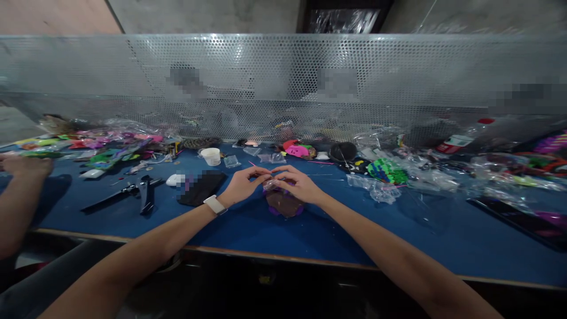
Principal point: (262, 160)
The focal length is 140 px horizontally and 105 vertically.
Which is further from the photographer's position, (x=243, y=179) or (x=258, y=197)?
(x=258, y=197)

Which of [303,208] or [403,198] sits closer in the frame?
[303,208]

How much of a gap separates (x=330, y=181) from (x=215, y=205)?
39.8 cm

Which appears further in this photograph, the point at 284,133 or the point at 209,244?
the point at 284,133

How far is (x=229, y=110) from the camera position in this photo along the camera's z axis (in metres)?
1.096

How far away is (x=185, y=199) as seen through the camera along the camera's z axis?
0.399 meters

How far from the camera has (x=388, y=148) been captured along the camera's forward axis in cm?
66.5

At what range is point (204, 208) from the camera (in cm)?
30.5

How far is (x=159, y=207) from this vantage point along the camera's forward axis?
1.267 feet

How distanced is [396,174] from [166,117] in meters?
1.345

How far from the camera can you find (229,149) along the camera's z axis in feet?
2.200

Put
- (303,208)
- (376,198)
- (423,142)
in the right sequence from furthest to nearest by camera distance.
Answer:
1. (423,142)
2. (376,198)
3. (303,208)

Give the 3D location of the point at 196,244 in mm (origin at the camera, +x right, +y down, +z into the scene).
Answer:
(-145, 244, 303)

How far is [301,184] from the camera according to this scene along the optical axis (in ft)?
1.073

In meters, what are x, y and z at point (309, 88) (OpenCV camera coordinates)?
(0.415, -0.835, 1.192)

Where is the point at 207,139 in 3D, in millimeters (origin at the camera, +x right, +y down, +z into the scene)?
(-274, -143, 697)

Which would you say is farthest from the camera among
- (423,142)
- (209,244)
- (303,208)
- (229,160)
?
(423,142)

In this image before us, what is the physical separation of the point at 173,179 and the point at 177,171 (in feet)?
0.131

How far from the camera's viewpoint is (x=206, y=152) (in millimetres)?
526

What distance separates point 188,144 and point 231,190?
471 millimetres

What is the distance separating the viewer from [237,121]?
0.965 meters

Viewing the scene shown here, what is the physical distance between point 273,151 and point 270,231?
416 millimetres

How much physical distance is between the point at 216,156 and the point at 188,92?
0.959 meters
